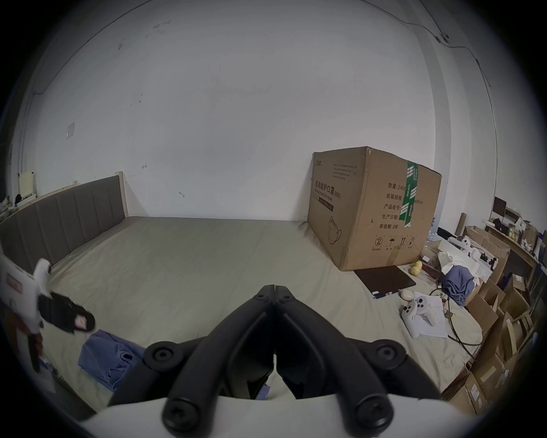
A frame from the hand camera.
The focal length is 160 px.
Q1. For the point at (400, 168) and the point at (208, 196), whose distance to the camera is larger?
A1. the point at (208, 196)

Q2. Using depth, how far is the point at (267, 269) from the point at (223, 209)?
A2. around 65.9 centimetres

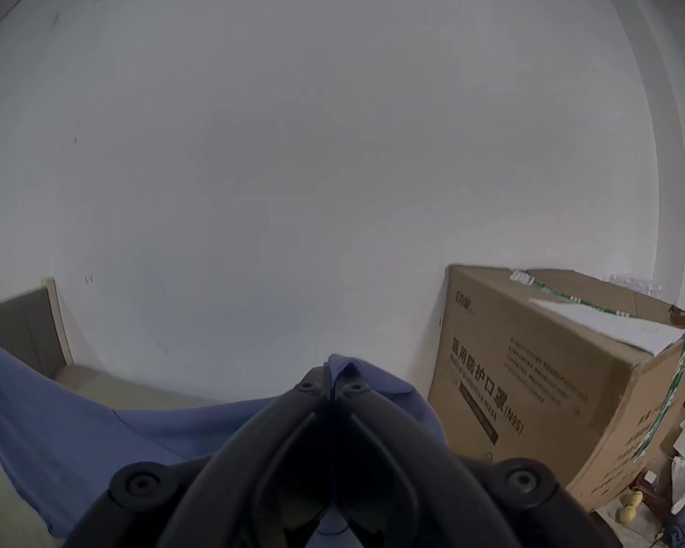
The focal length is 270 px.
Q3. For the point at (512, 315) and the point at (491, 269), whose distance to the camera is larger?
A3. the point at (491, 269)

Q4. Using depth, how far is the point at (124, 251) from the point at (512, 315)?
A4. around 109.0 centimetres

